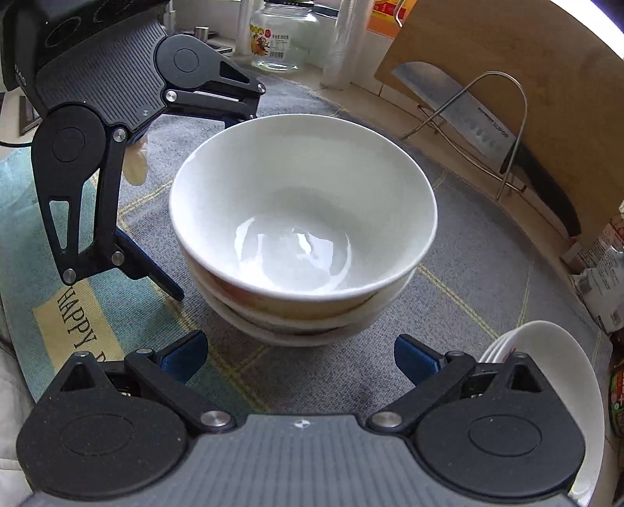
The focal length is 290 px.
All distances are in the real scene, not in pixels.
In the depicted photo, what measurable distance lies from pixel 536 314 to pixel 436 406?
0.815 feet

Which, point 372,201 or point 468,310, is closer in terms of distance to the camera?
point 372,201

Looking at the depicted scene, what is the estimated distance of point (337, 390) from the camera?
15.5 cm

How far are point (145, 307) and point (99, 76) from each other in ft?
0.454

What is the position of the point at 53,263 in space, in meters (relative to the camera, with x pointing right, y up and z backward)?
(-0.188, 0.003, -0.158)

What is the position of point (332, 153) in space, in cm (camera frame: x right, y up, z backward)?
(1.6, 5.9, -14.3)

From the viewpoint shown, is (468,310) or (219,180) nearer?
(219,180)

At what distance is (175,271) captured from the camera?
17.8cm

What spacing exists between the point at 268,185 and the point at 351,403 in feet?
0.424

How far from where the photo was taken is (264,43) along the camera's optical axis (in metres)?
0.360

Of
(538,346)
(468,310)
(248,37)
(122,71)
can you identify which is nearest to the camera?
(122,71)

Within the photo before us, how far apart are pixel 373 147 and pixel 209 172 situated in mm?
80

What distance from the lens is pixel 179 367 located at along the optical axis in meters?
0.104

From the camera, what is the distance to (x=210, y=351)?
155 mm

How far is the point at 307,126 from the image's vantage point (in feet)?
0.452

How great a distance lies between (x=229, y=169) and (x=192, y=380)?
0.370ft

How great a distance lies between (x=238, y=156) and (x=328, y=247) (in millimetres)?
65

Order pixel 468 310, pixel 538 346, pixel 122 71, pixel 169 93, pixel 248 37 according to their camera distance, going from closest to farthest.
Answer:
pixel 122 71 < pixel 169 93 < pixel 538 346 < pixel 468 310 < pixel 248 37

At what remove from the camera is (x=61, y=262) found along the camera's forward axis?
10.2cm

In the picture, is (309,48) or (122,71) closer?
(122,71)

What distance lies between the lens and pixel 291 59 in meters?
0.389

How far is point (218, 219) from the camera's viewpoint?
0.129 metres

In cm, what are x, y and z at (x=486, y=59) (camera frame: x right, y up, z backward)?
(21.6, 24.3, -22.1)
